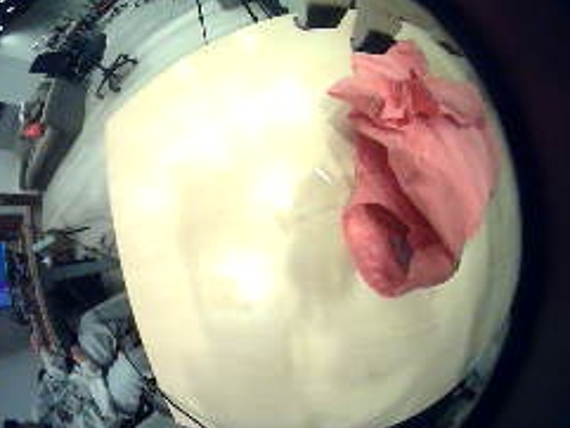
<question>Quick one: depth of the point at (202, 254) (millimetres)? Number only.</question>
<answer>212</answer>
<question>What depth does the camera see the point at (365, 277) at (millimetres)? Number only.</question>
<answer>183</answer>
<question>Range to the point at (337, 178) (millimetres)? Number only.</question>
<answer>211</answer>
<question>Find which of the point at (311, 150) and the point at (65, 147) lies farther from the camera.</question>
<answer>point at (65, 147)</answer>
